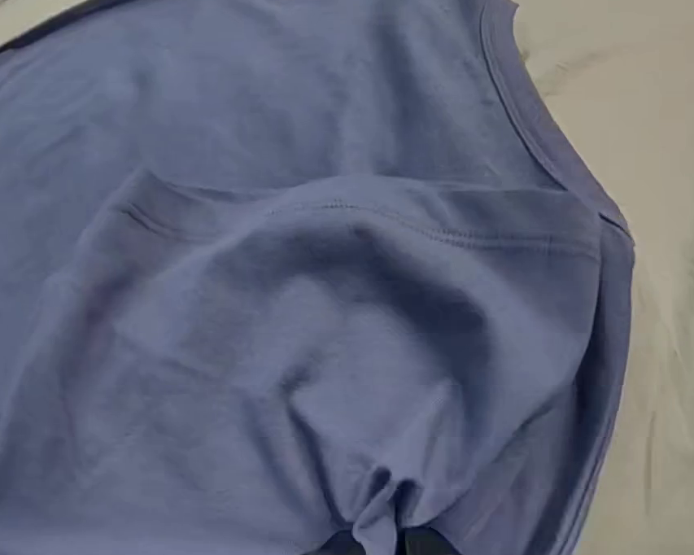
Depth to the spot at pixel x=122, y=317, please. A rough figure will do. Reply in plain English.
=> From where the picture was taken, the spot at pixel x=122, y=317 is about 6 in away.
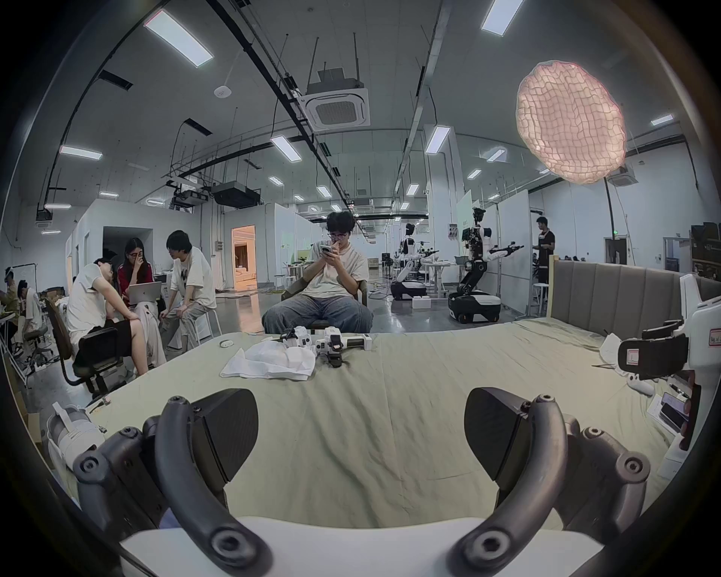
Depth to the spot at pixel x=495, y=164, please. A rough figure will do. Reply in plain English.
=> From where the picture was taken, the spot at pixel x=495, y=164 is about 221 in away.
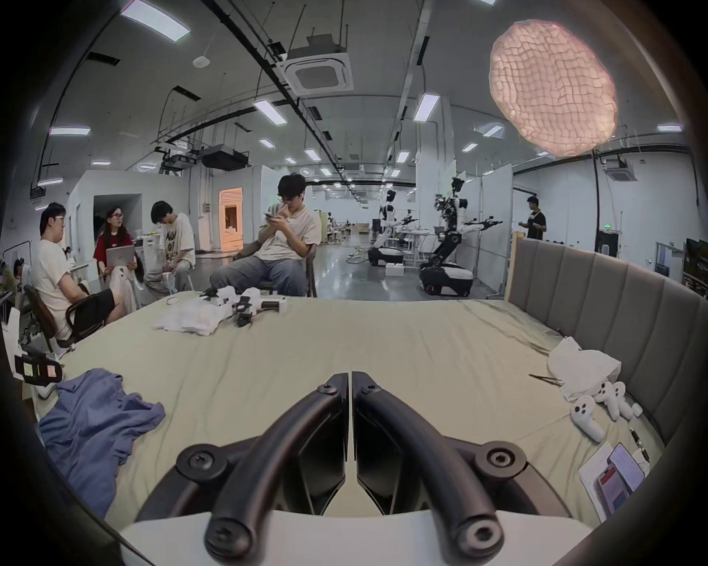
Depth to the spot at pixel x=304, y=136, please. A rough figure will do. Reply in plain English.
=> From where the picture was taken, the spot at pixel x=304, y=136 is about 230 in away.
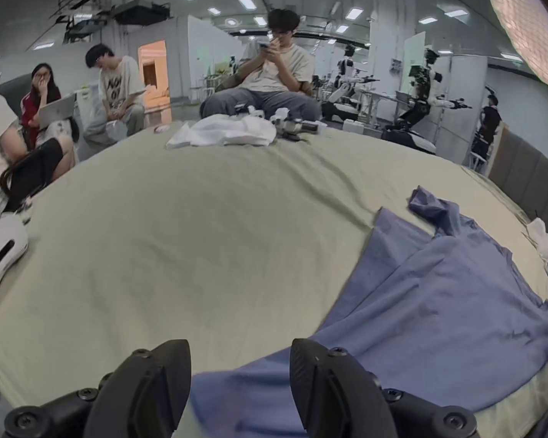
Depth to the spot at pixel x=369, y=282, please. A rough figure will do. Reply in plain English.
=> From where the picture was taken, the spot at pixel x=369, y=282 is about 10 in away.
